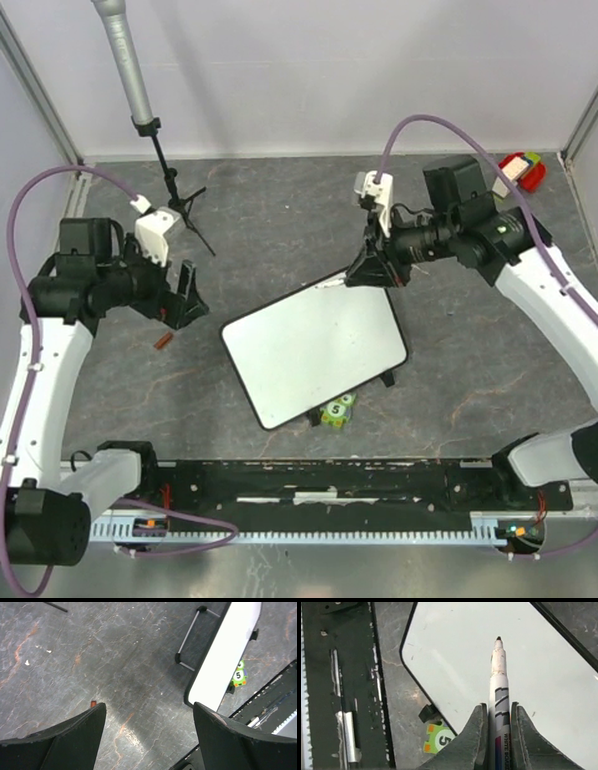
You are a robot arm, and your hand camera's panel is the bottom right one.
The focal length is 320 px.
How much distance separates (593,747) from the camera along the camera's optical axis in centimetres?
25.6

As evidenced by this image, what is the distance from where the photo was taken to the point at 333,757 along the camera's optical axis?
0.480 metres

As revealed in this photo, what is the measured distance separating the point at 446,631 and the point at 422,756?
0.177 meters

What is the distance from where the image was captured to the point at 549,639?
0.830ft

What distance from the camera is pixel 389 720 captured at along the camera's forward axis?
1.524 feet

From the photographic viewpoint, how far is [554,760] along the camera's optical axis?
0.080m

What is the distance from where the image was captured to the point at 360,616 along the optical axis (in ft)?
1.669

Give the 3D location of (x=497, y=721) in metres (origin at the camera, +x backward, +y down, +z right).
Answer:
(-0.119, 0.013, 0.018)

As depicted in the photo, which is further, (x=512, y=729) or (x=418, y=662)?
(x=418, y=662)

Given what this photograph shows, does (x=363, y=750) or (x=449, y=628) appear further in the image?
(x=363, y=750)

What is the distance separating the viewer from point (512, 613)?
274 millimetres

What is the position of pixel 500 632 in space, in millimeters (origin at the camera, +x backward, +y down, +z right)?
(-293, -49, 47)

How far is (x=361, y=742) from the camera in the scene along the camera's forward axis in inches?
18.65

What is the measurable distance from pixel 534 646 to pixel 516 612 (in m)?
0.033

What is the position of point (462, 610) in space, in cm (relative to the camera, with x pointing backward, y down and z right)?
(-32.2, -7.5, 1.4)

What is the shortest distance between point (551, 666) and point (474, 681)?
0.334 feet

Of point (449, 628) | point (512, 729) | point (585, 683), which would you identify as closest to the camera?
point (512, 729)

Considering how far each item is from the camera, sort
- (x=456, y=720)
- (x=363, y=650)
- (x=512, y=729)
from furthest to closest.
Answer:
(x=363, y=650)
(x=456, y=720)
(x=512, y=729)

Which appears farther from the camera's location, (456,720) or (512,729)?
(456,720)

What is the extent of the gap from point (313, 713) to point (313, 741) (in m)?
0.040

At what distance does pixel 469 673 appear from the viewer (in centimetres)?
34.7

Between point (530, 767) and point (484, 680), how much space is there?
10.16 inches

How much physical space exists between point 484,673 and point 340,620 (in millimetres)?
288
